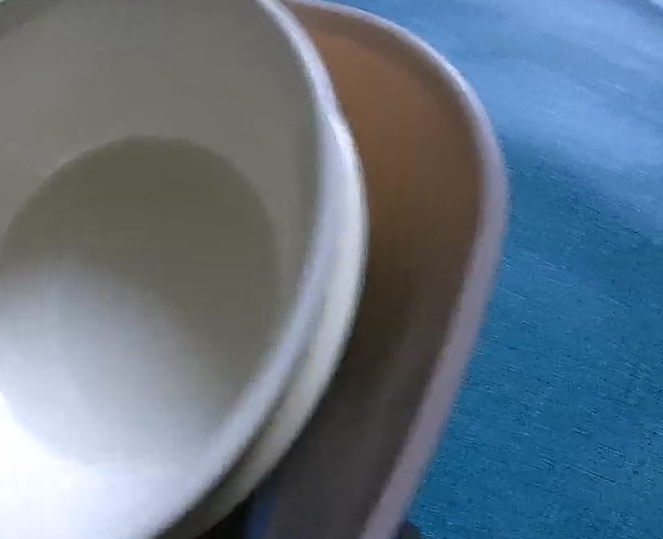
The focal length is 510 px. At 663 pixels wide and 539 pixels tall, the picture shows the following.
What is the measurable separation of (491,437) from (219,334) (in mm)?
67

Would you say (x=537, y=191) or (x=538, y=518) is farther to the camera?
(x=537, y=191)

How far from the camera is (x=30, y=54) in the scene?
3.85 inches

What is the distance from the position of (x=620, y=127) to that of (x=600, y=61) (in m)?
0.028

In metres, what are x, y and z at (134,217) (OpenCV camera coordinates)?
(-0.047, -0.013, 0.115)

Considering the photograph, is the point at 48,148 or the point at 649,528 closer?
the point at 649,528

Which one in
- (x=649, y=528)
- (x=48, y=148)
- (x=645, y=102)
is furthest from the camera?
(x=645, y=102)

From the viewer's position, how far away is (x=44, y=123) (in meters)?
0.111

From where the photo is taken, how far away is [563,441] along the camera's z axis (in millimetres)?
107

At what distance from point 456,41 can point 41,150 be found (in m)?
0.128

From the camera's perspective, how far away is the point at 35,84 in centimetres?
10.4

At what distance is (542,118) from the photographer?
138mm

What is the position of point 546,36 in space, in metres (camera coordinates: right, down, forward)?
(0.073, -0.081, 0.149)

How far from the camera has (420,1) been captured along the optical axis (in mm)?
161

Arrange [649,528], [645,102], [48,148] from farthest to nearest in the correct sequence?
[645,102] → [48,148] → [649,528]

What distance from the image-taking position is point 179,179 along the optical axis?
4.57 inches

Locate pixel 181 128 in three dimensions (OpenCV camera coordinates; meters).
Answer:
(-0.035, -0.035, 0.115)

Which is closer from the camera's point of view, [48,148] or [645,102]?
[48,148]

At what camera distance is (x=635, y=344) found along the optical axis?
0.112 metres

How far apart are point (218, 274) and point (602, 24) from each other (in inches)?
6.23

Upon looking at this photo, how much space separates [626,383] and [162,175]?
0.125 meters

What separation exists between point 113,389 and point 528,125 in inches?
5.16

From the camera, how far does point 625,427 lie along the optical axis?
106 millimetres
